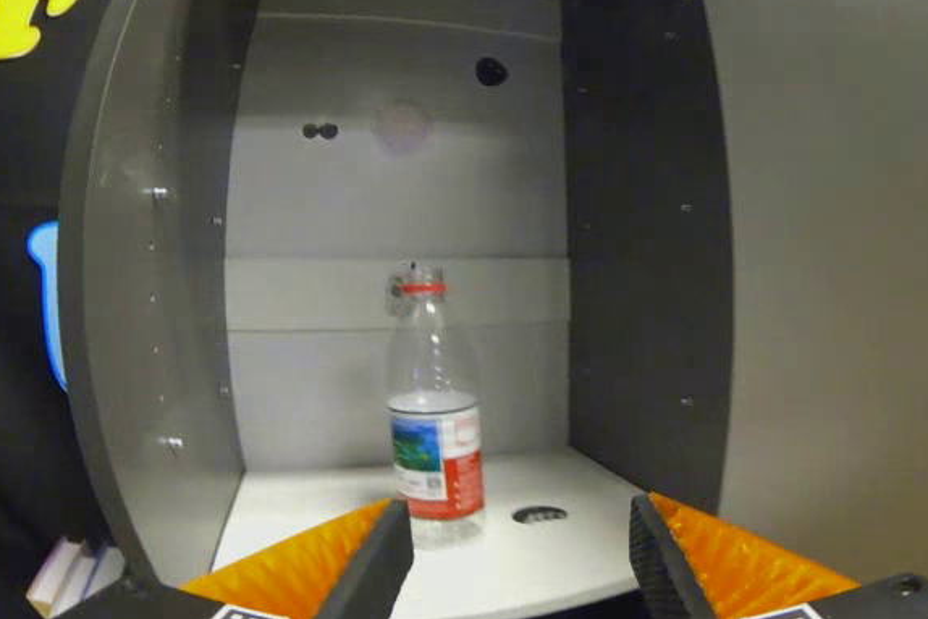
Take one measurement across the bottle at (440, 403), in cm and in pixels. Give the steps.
True size ≈ 6.2 cm
Opposite edges: (387, 406), (477, 401)
Size in pixels = √((477 − 387)² + (406 − 401)²) = 90 px
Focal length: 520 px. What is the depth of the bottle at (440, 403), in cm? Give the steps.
Distance = focal length × true size ÷ size in pixels = 520 × 6.2 ÷ 90 = 35.8 cm
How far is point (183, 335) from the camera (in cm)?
30.3
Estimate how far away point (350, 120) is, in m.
0.502
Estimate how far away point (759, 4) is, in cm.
26.7
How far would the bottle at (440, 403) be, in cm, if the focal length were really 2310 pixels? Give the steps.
Distance = focal length × true size ÷ size in pixels = 2310 × 6.2 ÷ 90 = 159.1 cm
